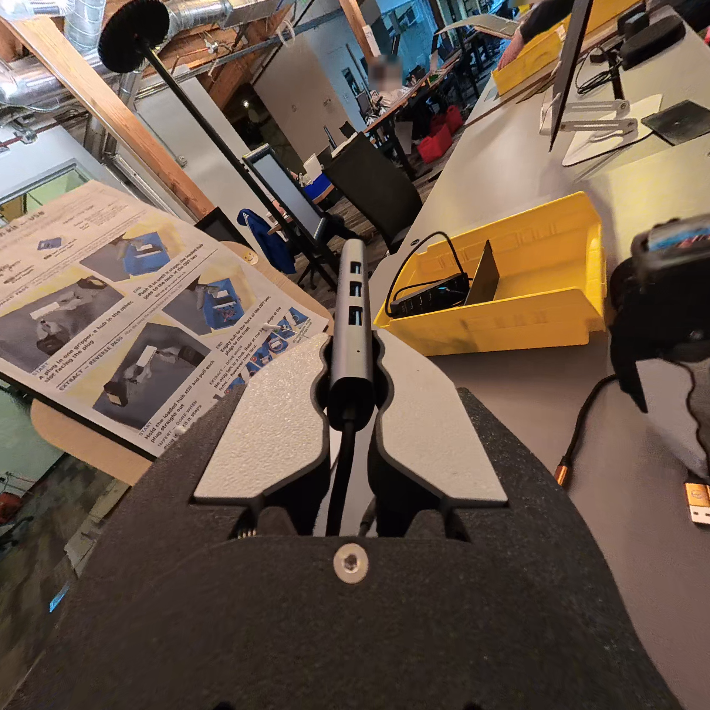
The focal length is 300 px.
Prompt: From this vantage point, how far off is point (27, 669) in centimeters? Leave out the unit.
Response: 182.7

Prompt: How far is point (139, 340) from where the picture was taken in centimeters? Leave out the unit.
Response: 36.1

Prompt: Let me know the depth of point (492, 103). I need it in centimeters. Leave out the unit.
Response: 156.7

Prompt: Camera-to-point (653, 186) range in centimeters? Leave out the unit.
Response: 48.8

